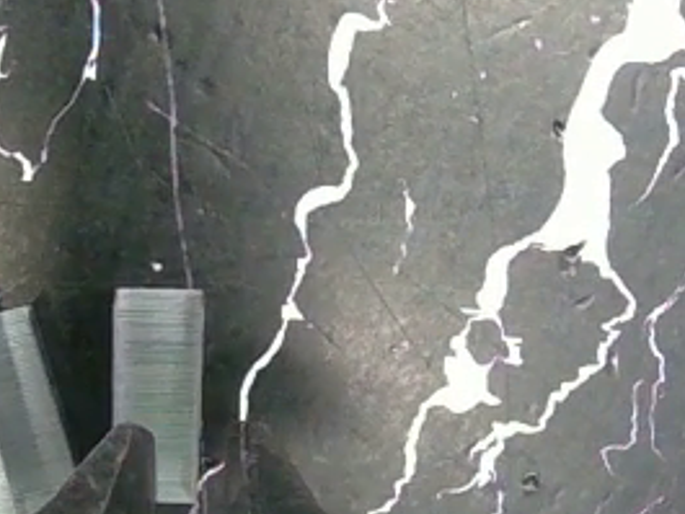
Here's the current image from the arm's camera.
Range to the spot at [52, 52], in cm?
Around 15.0 centimetres.
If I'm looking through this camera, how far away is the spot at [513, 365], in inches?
Around 6.8 inches.
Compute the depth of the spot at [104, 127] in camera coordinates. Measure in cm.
The camera is 15.4 centimetres from the spot at [104, 127].
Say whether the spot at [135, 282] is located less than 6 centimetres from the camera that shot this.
nope
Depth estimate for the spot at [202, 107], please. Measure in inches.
Depth: 6.1 inches.
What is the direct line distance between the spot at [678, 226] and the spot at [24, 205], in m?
roughly 0.095 metres
